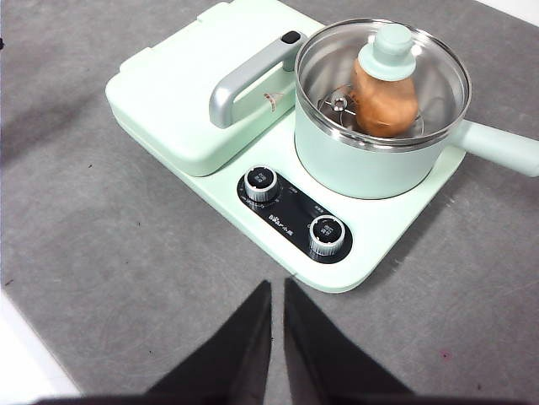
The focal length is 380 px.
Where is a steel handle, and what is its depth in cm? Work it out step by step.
Location: (283, 50)
Edges: (209, 117), (302, 34)
Apparent size = √((302 - 209)² + (117 - 34)²) = 125 px
Physical size ≈ 13.5 cm
Depth = focal length · physical size / apparent size = 380 · 13.5 / 125 = 41.0 cm
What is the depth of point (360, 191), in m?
0.37
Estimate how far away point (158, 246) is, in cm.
42.4
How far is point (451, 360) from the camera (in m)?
0.36
